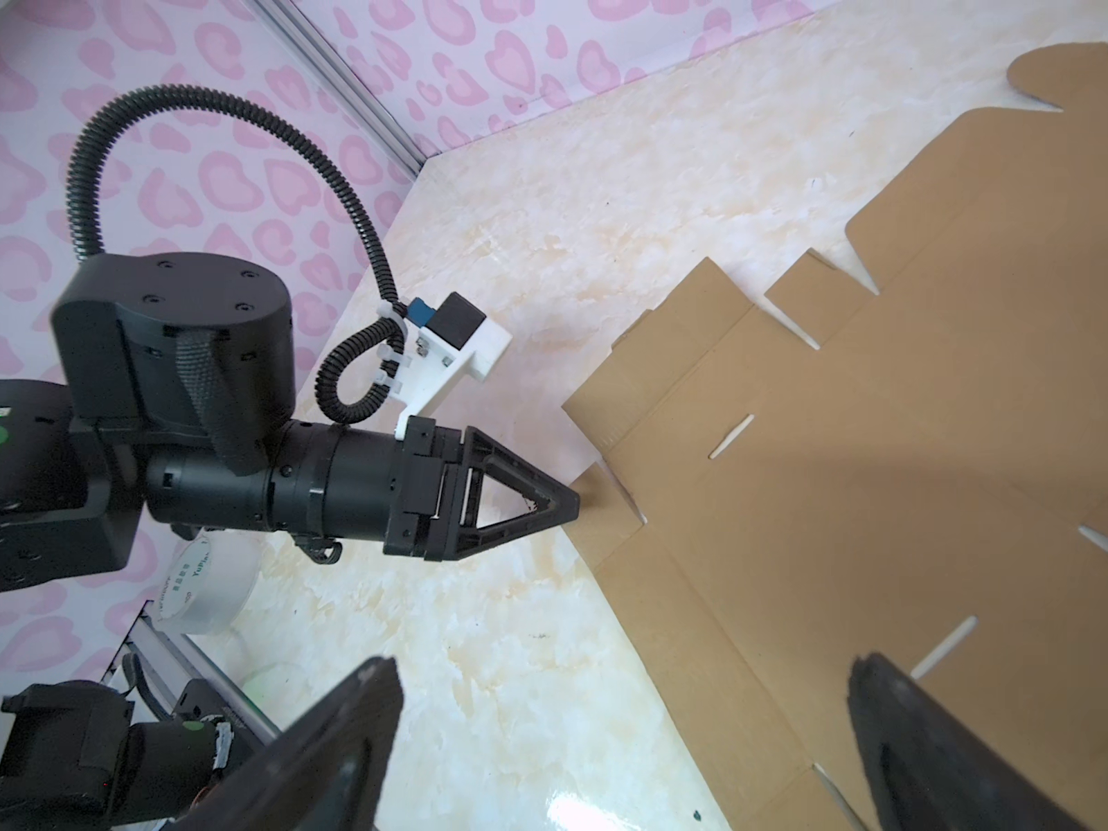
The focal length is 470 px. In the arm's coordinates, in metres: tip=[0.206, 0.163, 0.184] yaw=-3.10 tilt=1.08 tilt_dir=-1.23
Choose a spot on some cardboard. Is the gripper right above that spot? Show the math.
Cardboard: pixel (1074, 246)
Spot straight below the gripper: (791, 696)
Gap right in the image ~ 0.186 m
Gap up in the image ~ 0.195 m
Image right, in the arm's axes = (cos(yaw), sin(yaw)) = (cos(-3.10), sin(-3.10)) = (-0.999, -0.042)
Image up, in the arm's axes = (-sin(yaw), cos(yaw)) = (0.042, -0.999)
Move = gap right * image right + gap up * image up = 0.186 * (-0.999, -0.042) + 0.195 * (0.042, -0.999) = (-0.178, -0.203) m
Target = tip + move = (0.206, 0.163) + (-0.178, -0.203) = (0.028, -0.040) m
Length of the move = sqrt((-0.178)**2 + (-0.203)**2) = 0.270 m
Lined up (within 0.02 m)? 0.270 >= 0.02, so no
